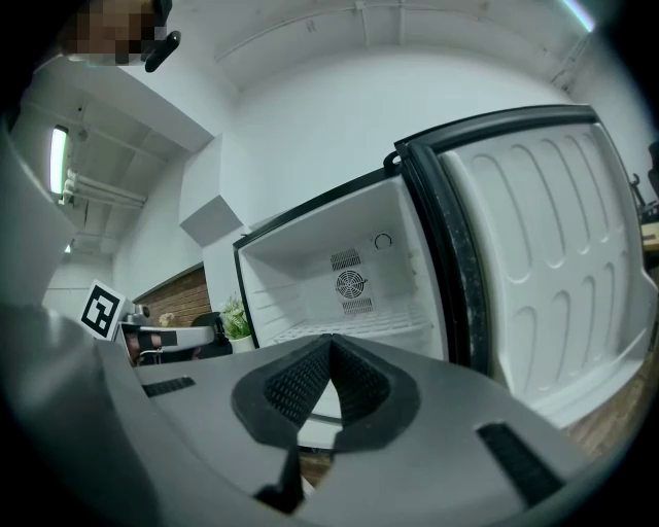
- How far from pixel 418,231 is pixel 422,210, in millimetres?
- 30 mm
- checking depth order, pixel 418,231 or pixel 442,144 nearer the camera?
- Pixel 442,144
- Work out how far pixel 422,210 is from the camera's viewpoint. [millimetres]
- 171 mm
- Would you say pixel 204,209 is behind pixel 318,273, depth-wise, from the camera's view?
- Yes
